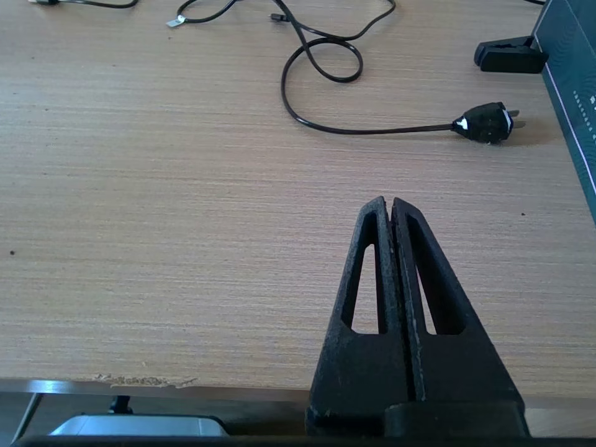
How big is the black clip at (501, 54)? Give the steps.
Physical size ≈ 6.4 cm
Edge pixels: (475, 54), (548, 54)
Apparent size = 548 - 475 = 73 px
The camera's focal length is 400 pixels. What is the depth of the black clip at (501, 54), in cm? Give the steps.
Distance from the camera = focal length × physical size / apparent size = 400 × 6.4 / 73 = 35.1 cm
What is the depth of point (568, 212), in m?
0.29
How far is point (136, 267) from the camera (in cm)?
25.5
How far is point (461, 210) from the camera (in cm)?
28.9
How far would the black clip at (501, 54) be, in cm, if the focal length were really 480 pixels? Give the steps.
Distance from the camera = focal length × physical size / apparent size = 480 × 6.4 / 73 = 42.1 cm
